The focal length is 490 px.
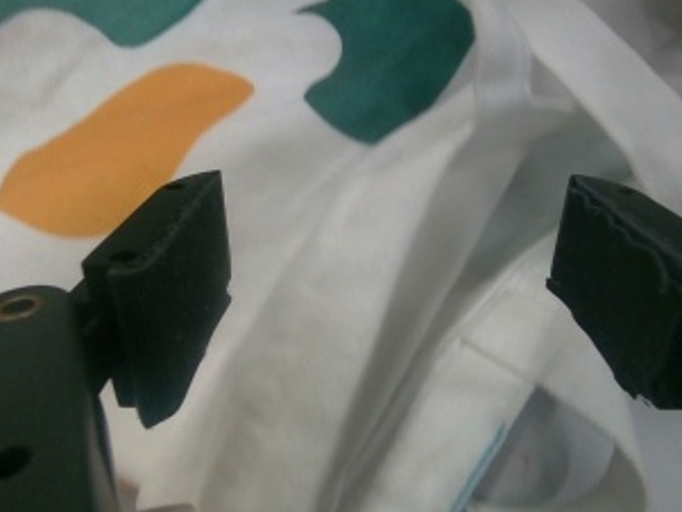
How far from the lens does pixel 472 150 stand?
0.142m

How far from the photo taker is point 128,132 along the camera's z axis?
0.175 meters

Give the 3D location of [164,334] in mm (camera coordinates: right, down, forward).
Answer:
(-28, 13, 80)

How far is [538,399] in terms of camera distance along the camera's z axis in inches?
6.53

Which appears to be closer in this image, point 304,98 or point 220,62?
point 304,98

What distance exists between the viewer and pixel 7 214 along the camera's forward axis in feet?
0.509

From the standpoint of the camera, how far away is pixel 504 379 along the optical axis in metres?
0.134

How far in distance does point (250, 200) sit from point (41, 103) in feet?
0.344

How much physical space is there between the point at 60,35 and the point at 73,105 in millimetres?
33

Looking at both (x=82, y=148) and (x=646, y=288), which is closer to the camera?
(x=646, y=288)

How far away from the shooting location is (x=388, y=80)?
6.56 inches

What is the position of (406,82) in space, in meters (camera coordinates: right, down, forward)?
(0.023, -0.059, 0.166)

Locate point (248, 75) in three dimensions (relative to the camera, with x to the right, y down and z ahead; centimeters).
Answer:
(-3.6, -7.0, 19.2)

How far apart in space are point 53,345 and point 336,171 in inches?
4.09

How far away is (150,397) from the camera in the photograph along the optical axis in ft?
0.268

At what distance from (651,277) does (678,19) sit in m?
0.206

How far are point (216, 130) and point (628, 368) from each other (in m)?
0.134

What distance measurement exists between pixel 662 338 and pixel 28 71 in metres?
0.227

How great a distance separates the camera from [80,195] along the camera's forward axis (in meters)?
0.156

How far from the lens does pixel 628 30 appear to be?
0.206 meters

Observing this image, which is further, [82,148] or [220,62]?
[220,62]

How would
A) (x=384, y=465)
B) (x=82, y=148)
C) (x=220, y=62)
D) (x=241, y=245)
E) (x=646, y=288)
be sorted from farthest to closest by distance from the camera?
1. (x=220, y=62)
2. (x=82, y=148)
3. (x=241, y=245)
4. (x=384, y=465)
5. (x=646, y=288)

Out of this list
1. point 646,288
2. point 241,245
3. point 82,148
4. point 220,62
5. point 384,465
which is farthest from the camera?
point 220,62
